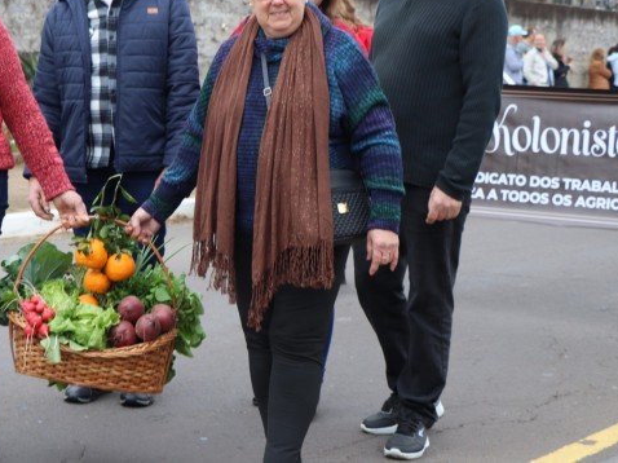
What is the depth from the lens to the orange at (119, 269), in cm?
484.0
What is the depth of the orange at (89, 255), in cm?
486.7
